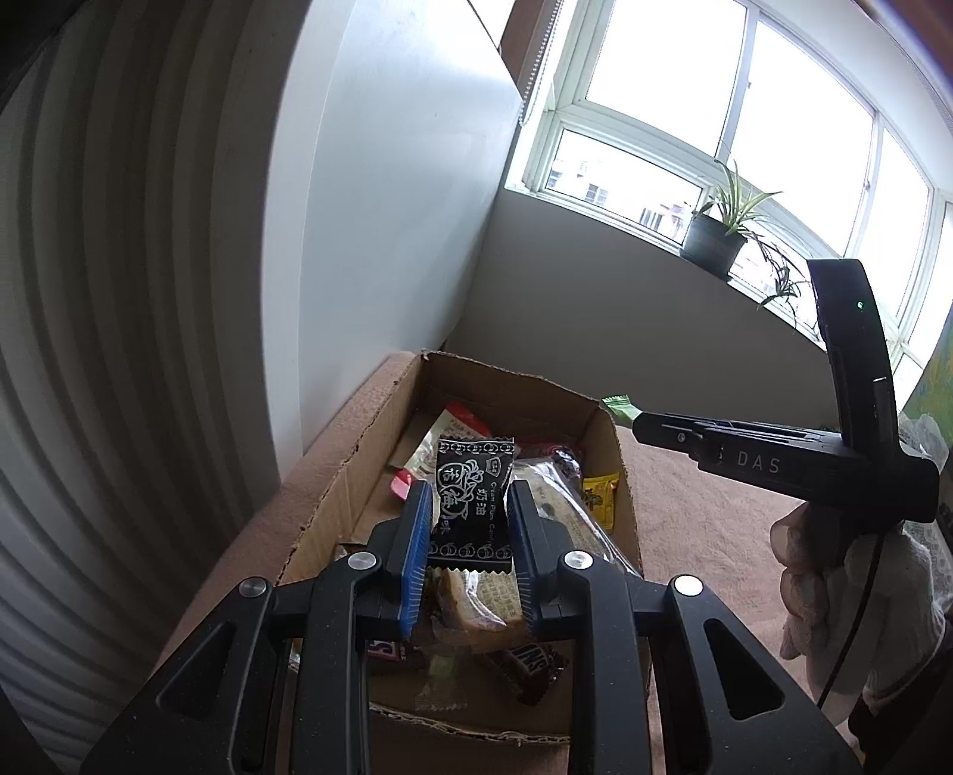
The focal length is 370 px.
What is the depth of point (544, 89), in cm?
66.4
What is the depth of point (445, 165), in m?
0.35
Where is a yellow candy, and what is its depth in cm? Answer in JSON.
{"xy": [599, 498], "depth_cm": 23.6}
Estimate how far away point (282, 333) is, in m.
0.18
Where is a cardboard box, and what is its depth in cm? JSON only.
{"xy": [334, 513], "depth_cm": 17.8}
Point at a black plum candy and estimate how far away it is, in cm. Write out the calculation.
Location: (471, 501)
Endpoints: (470, 571), (475, 439)
Apparent size = sqrt((475 - 470)^2 + (571 - 439)^2) = 132 px
Actual size: about 4.4 cm
Depth = focal length * actual size / apparent size = 370 * 4.4 / 132 = 12.3 cm
